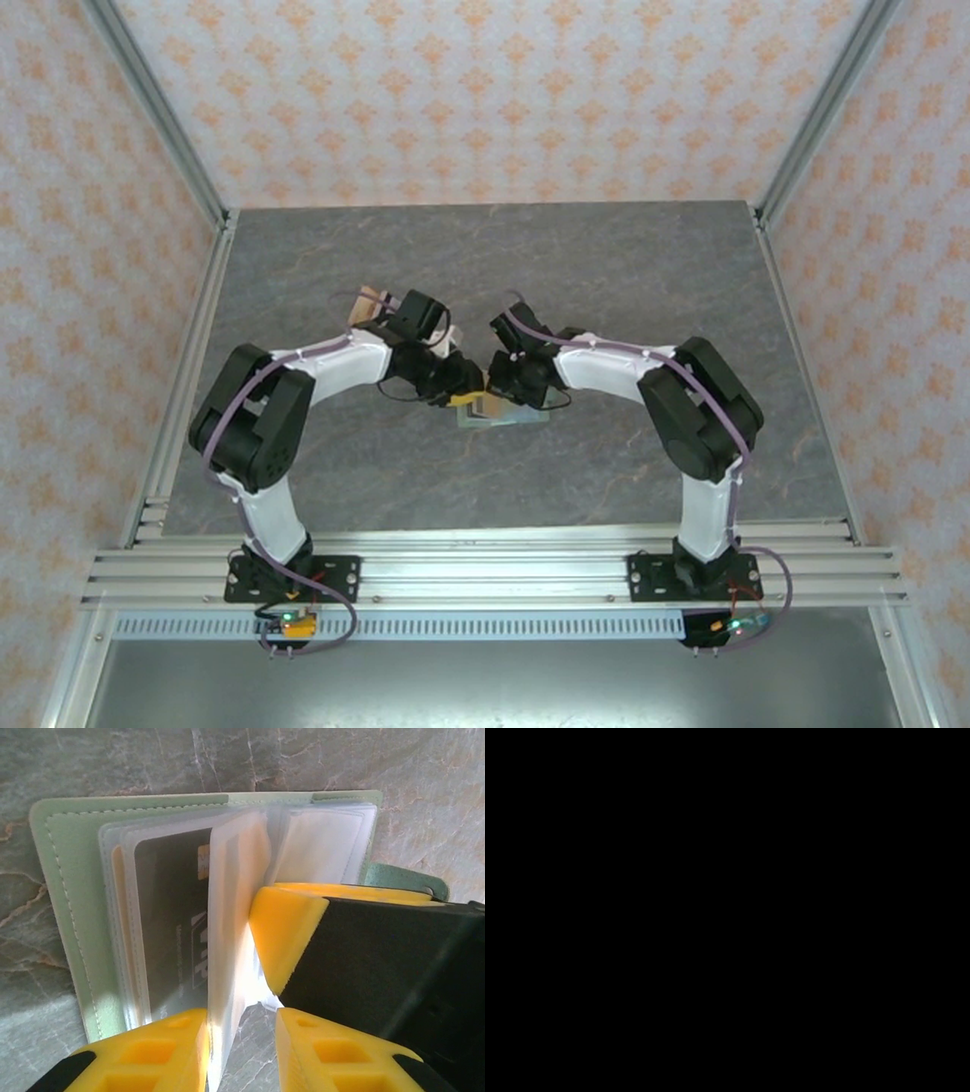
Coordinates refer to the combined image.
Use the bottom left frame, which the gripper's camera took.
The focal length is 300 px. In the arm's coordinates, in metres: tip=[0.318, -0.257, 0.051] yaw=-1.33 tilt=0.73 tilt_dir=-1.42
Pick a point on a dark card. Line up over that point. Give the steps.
Dark card: pixel (178, 933)
Going straight down, the gripper lands at: (218, 998)
Offset right in the picture ≈ -0.002 m
Offset up in the picture ≈ 0.018 m
Picture right, in the arm's axes = (cos(yaw), sin(yaw)) = (cos(-1.33), sin(-1.33)) = (0.238, -0.971)
Picture up, in the arm's axes = (-sin(yaw), cos(yaw)) = (0.971, 0.238)
Move = offset right × picture right + offset up × picture up = -0.002 × (0.238, -0.971) + 0.018 × (0.971, 0.238) = (0.017, 0.006) m
Goal = tip + move = (0.318, -0.257) + (0.017, 0.006) = (0.335, -0.251) m
Length of the move = √(0.017² + 0.006²) = 0.018 m
Lined up before the move (within 0.02 m)? 0.018 < 0.02, so yes
